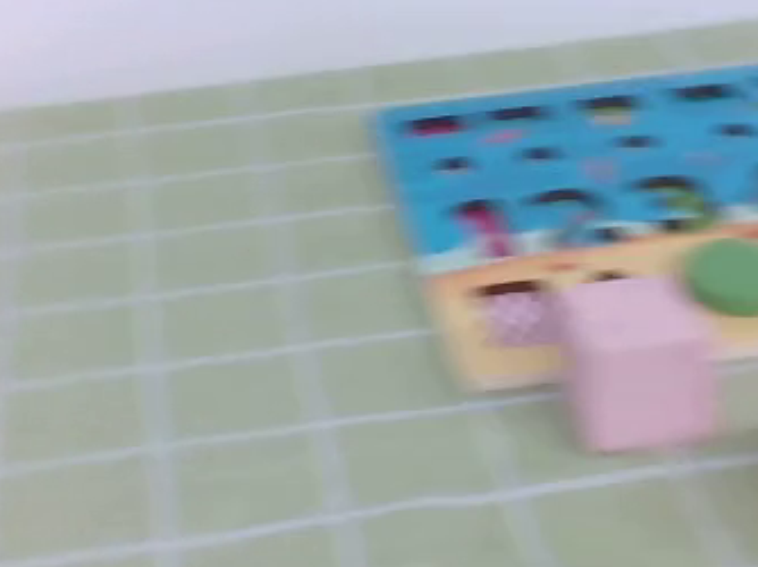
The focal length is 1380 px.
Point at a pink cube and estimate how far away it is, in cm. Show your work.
Position in the image: (638, 350)
Edge pixels: (626, 281), (653, 446)
Span in the image = sqrt((653 - 626)**2 + (446 - 281)**2) = 167 px
Physical span ~ 4.8 cm
Distance = focal length * physical span / span in the image = 1380 * 4.8 / 167 = 39.7 cm
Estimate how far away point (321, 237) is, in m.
0.498
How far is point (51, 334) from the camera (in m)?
0.453
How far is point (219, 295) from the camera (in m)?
0.469
